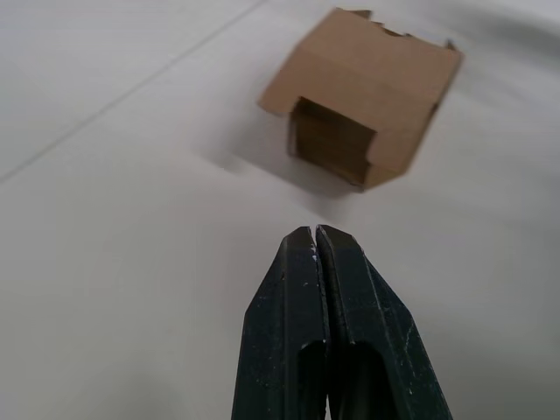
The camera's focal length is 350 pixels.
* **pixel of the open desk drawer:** Not in view.
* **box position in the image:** (363, 96)
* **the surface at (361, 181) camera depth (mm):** 237
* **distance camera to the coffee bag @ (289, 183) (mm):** Coffee bag not visible.
